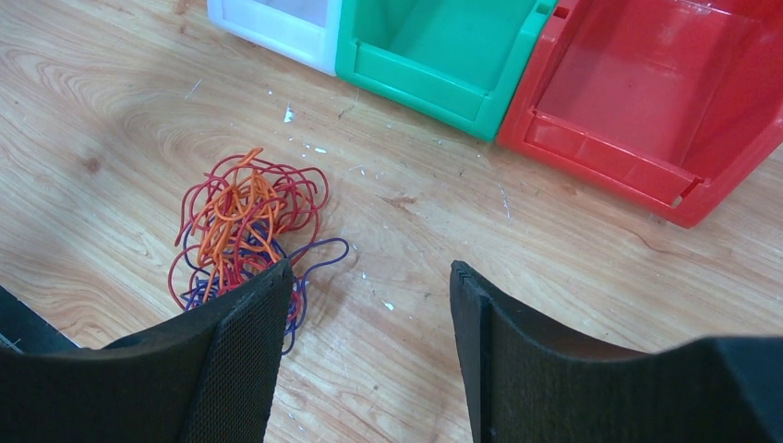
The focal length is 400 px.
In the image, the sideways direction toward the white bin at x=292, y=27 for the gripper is left.
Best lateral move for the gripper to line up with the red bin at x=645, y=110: right.
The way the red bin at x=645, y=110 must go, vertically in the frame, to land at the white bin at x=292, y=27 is up.
